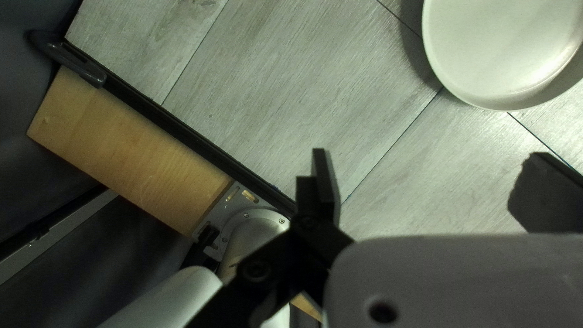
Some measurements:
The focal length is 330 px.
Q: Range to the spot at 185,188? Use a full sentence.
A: In camera coordinates, the spot at 185,188 has a depth of 0.471 m.
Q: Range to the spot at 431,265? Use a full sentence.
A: In camera coordinates, the spot at 431,265 has a depth of 0.075 m.
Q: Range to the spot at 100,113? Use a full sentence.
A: In camera coordinates, the spot at 100,113 has a depth of 0.451 m.
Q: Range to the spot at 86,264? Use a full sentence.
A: In camera coordinates, the spot at 86,264 has a depth of 0.538 m.
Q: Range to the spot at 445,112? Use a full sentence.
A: In camera coordinates, the spot at 445,112 has a depth of 0.473 m.
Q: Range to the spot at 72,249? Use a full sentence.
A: In camera coordinates, the spot at 72,249 has a depth of 0.534 m.
